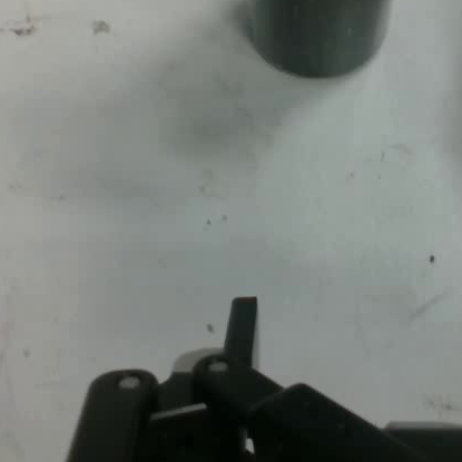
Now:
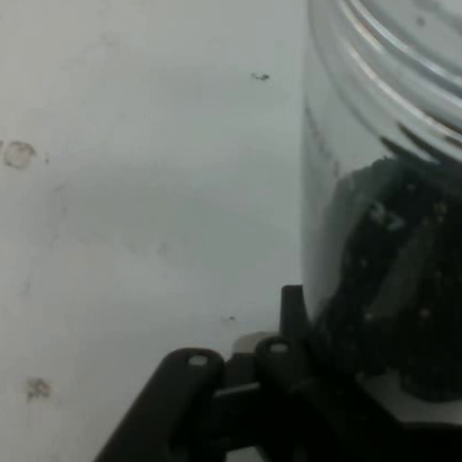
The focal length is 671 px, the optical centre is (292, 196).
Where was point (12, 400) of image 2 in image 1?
[85, 34]
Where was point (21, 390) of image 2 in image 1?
[91, 29]
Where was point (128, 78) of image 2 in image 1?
out of view
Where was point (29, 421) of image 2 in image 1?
[97, 47]
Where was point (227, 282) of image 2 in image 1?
out of view
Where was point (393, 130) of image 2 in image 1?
out of view
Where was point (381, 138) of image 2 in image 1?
out of view
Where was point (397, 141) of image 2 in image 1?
out of view
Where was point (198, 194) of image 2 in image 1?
out of view
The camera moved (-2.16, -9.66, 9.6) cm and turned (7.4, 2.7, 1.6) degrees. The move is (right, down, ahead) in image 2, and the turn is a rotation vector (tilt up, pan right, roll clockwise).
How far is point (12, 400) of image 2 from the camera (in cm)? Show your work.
Same point in image 1: (85, 34)
Lens distortion: small
With the camera's turn undone = (85, 34) rotated by (-7.4, -2.7, -1.6) degrees = (52, 128)
Disparity in y = 128 − 400 = -272 px
Pixels from centre = 128 − 196 = -68 px
Depth = (focal length × move down − pixels from centre × move ahead) / disparity = (671 × (-9.66) − (-68) × 9.6) / (-272) = (-6481.86 − (-652.8)) / (-272) = -5829.06 / (-272) = 21.4 cm
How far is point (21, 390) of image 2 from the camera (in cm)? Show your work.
Same point in image 1: (91, 29)
Lens distortion: small
With the camera's turn undone = (91, 29) rotated by (-7.4, -2.7, -1.6) degrees = (58, 123)
Disparity in y = 123 − 390 = -267 px
Pixels from centre = 123 − 196 = -73 px
Depth = (focal length × move down − pixels from centre × move ahead) / disparity = (671 × (-9.66) − (-73) × 9.6) / (-267) = (-6481.86 − (-700.8)) / (-267) = -5781.06 / (-267) = 21.7 cm
